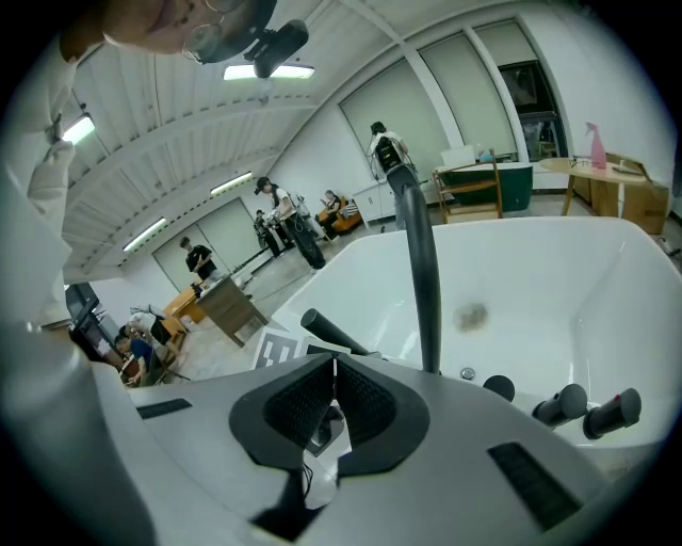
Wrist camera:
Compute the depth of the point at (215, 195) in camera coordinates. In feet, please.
13.1 ft
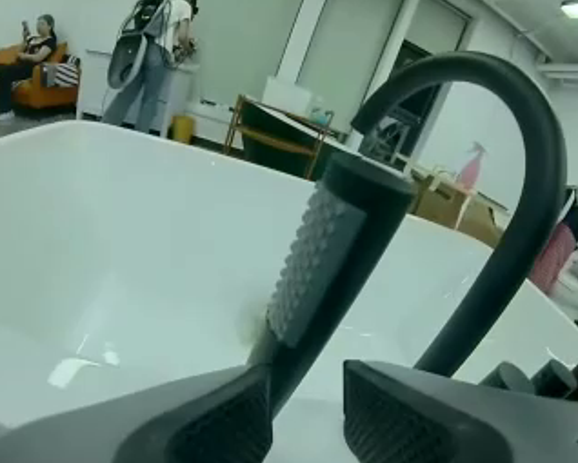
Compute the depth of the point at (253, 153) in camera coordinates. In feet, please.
7.8 ft
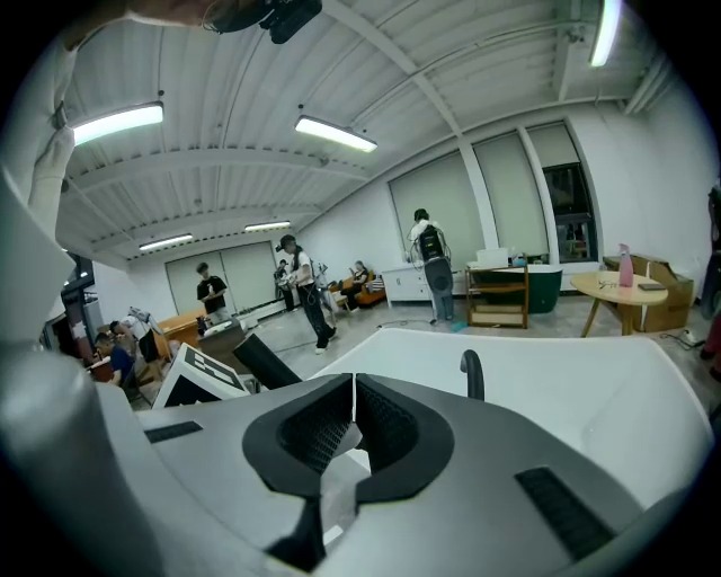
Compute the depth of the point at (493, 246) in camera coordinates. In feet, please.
7.4 ft
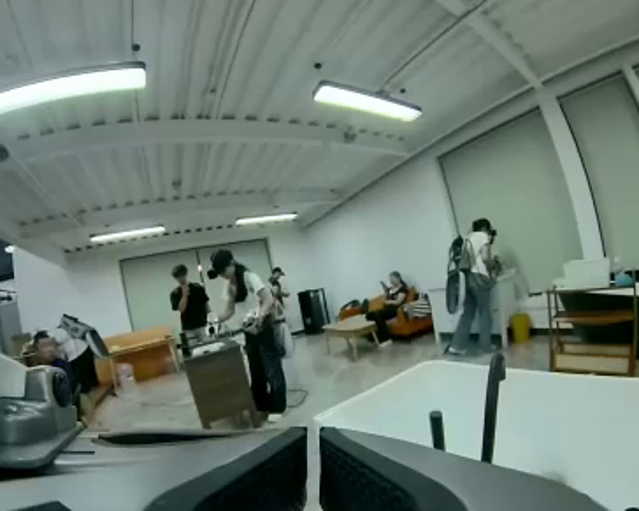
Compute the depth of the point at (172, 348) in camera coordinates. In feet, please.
15.1 ft
